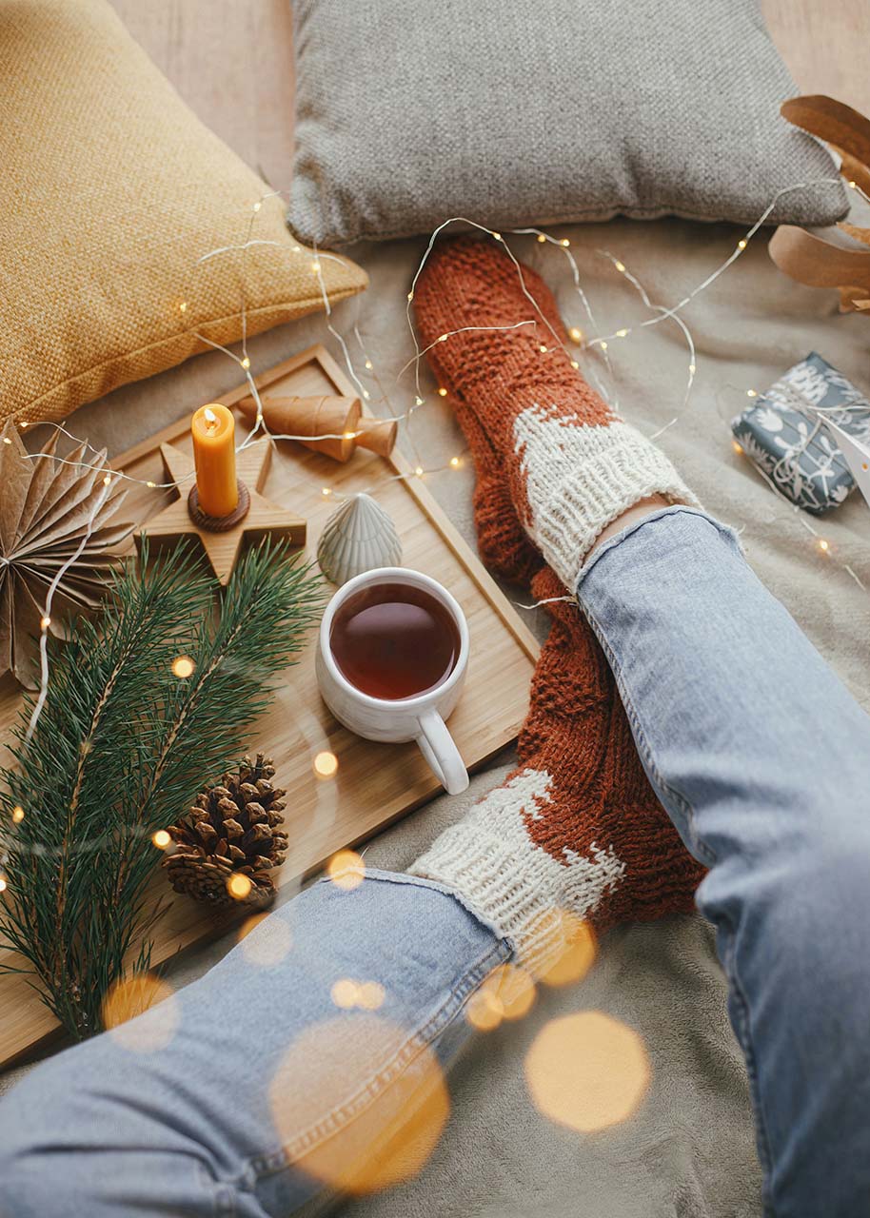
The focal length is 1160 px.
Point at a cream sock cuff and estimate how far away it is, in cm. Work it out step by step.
Location: (603, 496)
Edge pixels: (542, 551), (656, 447)
Size in pixels = sqrt((656 - 542)^2 + (551 - 447)^2) = 154 px
Actual size ≈ 9.5 cm
Depth = focal length * actual size / size in pixels = 1160 * 9.5 / 154 = 71.6 cm
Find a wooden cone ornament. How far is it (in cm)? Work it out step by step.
Location: (325, 424)
Edge pixels: (239, 404), (395, 440)
Size in pixels = sqrt((395 - 239)^2 + (440 - 404)^2) = 160 px
Actual size ≈ 10.2 cm
Depth = focal length * actual size / size in pixels = 1160 * 10.2 / 160 = 74.0 cm
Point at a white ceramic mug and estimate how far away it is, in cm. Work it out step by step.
Location: (401, 710)
Edge pixels: (355, 577), (450, 793)
Size in pixels = sqrt((450 - 355)^2 + (793 - 577)^2) = 236 px
Actual size ≈ 13.1 cm
Depth = focal length * actual size / size in pixels = 1160 * 13.1 / 236 = 64.4 cm
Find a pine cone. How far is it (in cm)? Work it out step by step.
Location: (230, 838)
Edge pixels: (201, 900), (270, 757)
Size in pixels = sqrt((270 - 201)^2 + (900 - 757)^2) = 159 px
Actual size ≈ 8.6 cm
Depth = focal length * actual size / size in pixels = 1160 * 8.6 / 159 = 62.7 cm
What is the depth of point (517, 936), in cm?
64.4
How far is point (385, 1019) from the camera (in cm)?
59.6
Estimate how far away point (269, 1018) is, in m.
0.576
